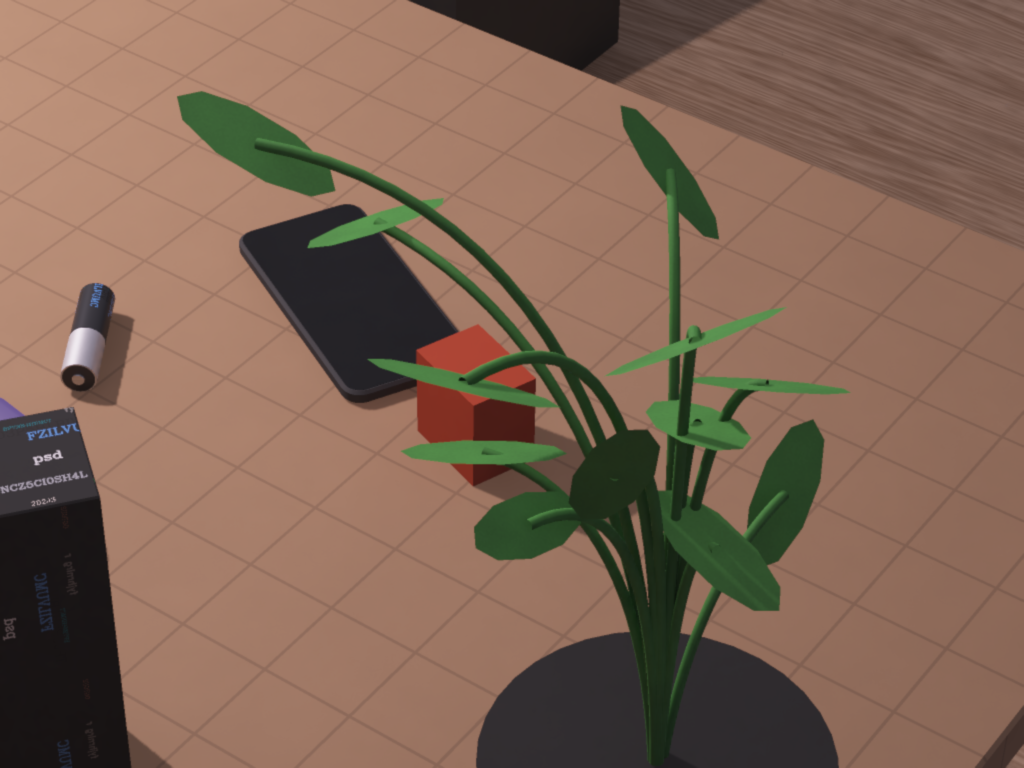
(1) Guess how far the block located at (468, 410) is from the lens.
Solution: Looks like 4.2 feet.
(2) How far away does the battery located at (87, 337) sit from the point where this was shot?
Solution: I'd say 4.5 feet.
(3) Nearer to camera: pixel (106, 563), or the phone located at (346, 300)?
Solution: The nearer one is pixel (106, 563).
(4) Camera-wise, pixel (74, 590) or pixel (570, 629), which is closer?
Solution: Pixel (74, 590).
